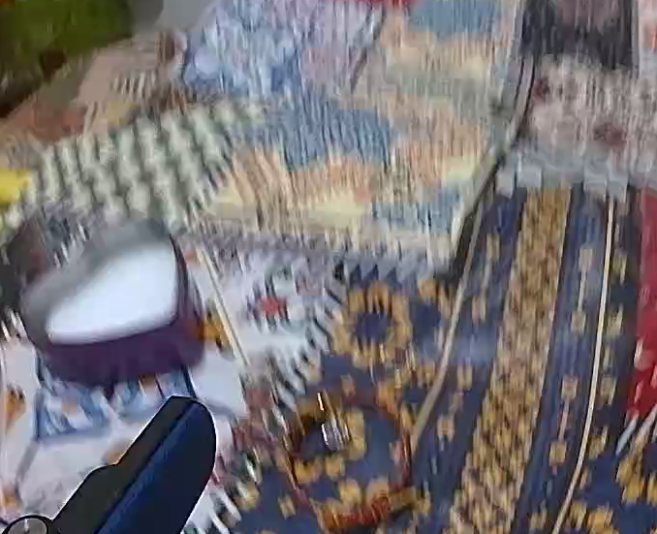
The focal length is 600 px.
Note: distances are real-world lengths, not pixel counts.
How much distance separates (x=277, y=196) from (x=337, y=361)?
0.12m

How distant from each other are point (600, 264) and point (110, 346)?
0.25 metres

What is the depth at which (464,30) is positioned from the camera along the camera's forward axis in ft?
2.18

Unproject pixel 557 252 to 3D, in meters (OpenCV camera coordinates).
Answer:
(0.117, -0.007, 0.292)

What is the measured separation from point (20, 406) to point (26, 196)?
0.28m

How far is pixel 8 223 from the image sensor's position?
0.48 m

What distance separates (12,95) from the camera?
5.267 ft

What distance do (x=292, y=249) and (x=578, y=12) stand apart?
52.5 centimetres

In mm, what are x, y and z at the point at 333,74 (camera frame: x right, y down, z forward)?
(1, -222, 672)

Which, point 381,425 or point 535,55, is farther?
point 535,55

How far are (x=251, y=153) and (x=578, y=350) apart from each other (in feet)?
0.82

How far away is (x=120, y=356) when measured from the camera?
0.959 feet

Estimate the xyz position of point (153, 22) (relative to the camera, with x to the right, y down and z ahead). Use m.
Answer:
(-0.612, -0.785, 1.819)

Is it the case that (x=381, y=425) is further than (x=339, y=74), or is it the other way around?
(x=339, y=74)

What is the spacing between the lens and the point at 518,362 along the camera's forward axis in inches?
10.67

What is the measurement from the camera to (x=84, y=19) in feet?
5.26

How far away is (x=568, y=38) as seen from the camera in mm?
620

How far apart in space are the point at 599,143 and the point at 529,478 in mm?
390

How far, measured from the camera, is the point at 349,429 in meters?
0.26

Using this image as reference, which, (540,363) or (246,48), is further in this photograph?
(246,48)

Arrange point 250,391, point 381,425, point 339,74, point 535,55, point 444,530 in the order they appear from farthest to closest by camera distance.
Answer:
1. point 339,74
2. point 535,55
3. point 250,391
4. point 381,425
5. point 444,530

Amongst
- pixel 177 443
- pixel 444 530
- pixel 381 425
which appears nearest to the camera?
pixel 177 443

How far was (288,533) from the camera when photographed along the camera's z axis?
22.2 centimetres
